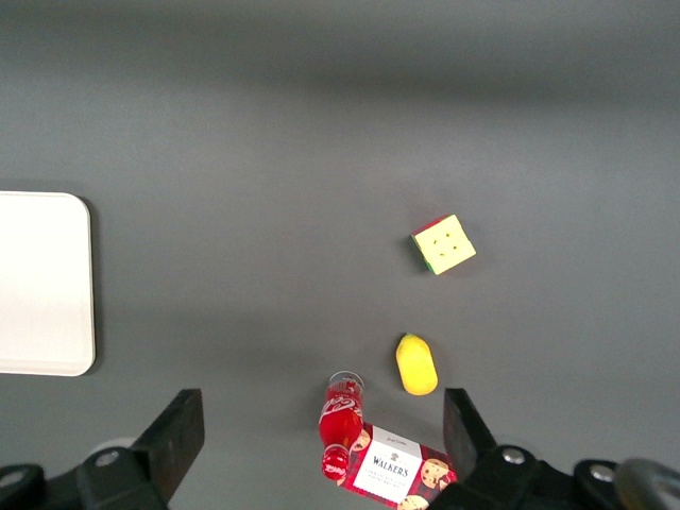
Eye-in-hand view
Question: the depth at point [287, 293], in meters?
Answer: roughly 0.579 meters

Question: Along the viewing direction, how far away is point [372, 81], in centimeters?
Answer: roughly 54.8 centimeters

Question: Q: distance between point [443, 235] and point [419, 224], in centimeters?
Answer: roughly 6.2 centimeters

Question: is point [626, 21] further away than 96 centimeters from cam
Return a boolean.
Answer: false

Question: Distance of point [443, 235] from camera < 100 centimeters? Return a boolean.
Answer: true

